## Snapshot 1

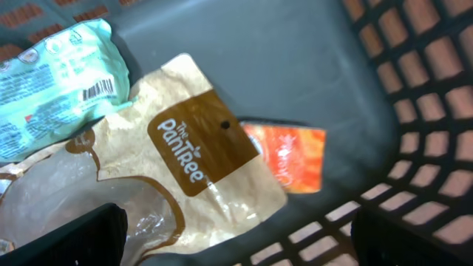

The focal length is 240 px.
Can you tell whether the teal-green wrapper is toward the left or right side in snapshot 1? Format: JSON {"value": "left"}
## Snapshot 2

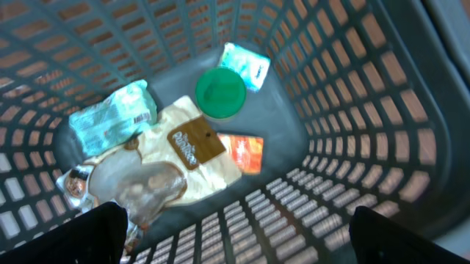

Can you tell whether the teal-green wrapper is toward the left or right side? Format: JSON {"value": "left"}
